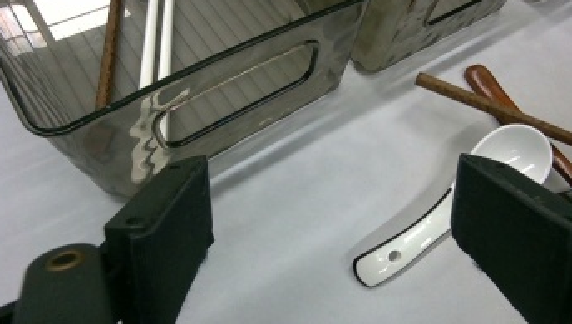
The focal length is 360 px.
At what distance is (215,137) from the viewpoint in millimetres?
185

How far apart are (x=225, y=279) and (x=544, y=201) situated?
14.4 centimetres

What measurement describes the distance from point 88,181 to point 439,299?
7.54 inches

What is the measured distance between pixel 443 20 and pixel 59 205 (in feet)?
0.809

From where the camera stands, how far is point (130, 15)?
240 mm

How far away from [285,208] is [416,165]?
8.4cm

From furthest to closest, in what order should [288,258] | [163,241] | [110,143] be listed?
[288,258] > [110,143] > [163,241]

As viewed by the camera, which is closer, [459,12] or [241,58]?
[241,58]

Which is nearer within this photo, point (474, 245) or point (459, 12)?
point (474, 245)

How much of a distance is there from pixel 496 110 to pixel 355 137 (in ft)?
0.316

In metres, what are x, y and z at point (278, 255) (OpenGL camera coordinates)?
(-0.003, -0.047, -0.185)

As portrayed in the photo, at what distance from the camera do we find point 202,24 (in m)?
0.242

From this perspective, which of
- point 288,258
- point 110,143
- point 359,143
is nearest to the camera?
point 110,143

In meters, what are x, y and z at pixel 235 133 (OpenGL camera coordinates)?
(-0.027, 0.015, -0.194)

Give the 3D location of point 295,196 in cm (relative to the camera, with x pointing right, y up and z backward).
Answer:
(0.5, -1.9, -19.9)

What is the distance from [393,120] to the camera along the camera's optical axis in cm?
22.5

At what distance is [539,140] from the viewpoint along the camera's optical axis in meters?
0.200

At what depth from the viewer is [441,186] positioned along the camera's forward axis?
0.209m

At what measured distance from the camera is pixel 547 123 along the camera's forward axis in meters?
0.220

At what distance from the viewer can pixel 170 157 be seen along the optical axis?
0.576ft

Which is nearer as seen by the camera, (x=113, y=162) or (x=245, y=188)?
(x=113, y=162)

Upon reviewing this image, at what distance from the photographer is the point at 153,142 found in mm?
157

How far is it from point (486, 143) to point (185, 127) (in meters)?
0.176
